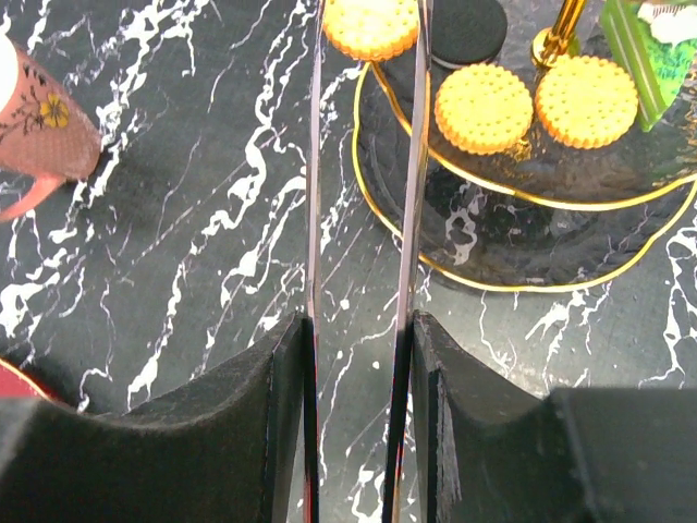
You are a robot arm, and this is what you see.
**Question:** Find the real distance, not the image one, between point x=616, y=246 and point x=144, y=26. Answer in inches. Leave out the unit.
**Answer:** 16.8

**Question:** Where along the depth axis is the gold three-tier stand at x=488, y=245, counting from the camera? Answer in inches. Leave out the unit.
**Answer:** 13.3

**Question:** Which has the larger depth value, point x=303, y=153 or point x=616, y=246?
**Answer:** point x=303, y=153

**Question:** Report the point-to-point distance between point x=215, y=339 and point x=283, y=97. Answer in inches. Leave out the unit.
**Answer:** 7.8

**Question:** What is the true 3D distance from the gold three-tier stand at x=488, y=245 to point x=542, y=84? Answer in inches. Leave out the unit.
**Answer:** 5.3

**Question:** Could you estimate how far point x=215, y=339 is from the camera? Answer in inches. Leave out the unit.
**Answer:** 13.9

